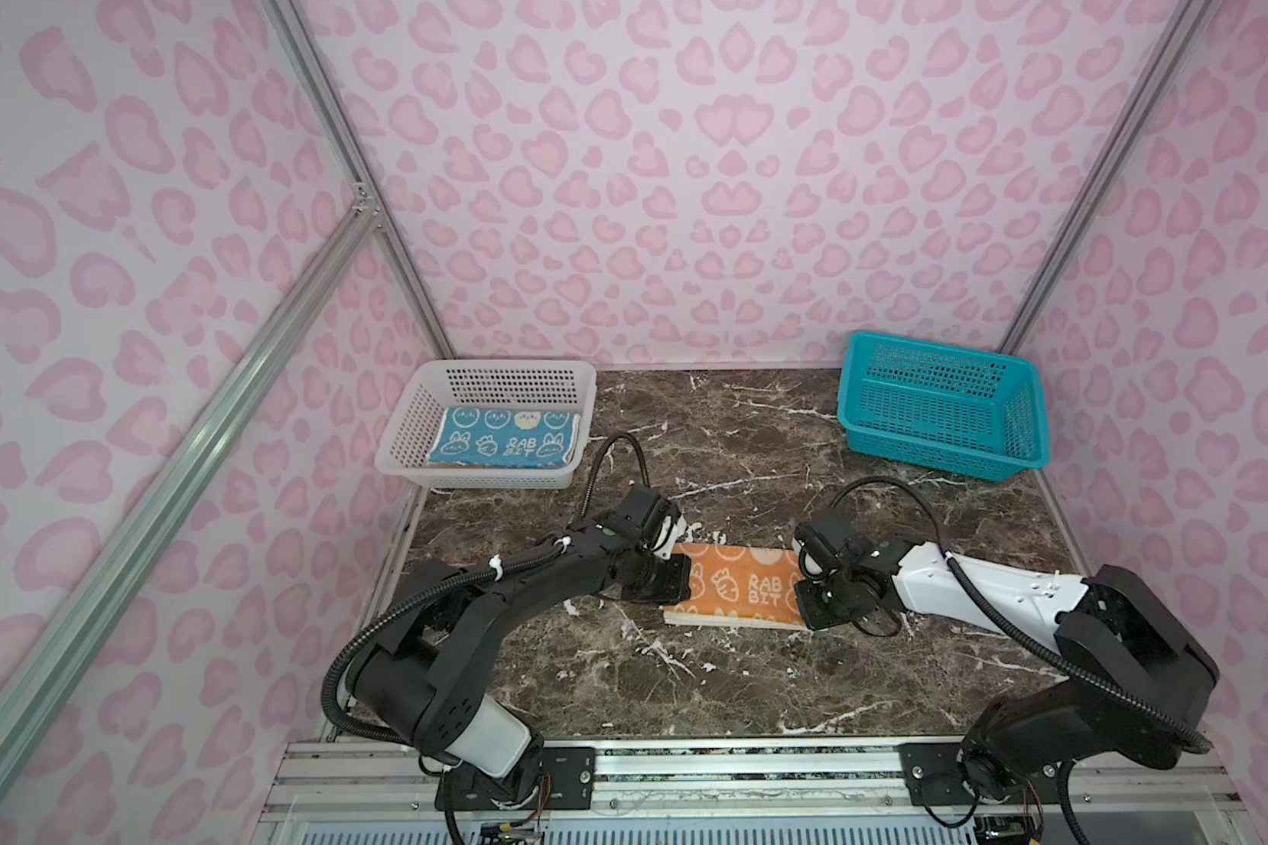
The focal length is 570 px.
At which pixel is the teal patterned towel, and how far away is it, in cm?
(463, 435), 107.1 cm
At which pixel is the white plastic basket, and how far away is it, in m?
(508, 422), 1.087 m
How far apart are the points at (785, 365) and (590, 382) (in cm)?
43.3
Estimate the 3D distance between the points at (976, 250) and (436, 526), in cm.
109.3
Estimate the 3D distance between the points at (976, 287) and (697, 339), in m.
0.561
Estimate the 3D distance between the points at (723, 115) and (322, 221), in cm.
62.5
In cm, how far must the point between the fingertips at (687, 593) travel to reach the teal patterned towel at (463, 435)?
51.9
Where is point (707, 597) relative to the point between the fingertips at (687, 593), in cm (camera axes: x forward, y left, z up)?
0.2, -3.2, -0.6
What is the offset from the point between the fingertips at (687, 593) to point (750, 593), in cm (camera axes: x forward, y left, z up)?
1.0, -9.9, -0.3
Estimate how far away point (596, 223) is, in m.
1.016
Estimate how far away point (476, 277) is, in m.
1.090
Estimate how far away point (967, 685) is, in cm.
82.4
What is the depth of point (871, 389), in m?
1.197
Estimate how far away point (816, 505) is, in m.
1.015
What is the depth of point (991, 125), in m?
0.894
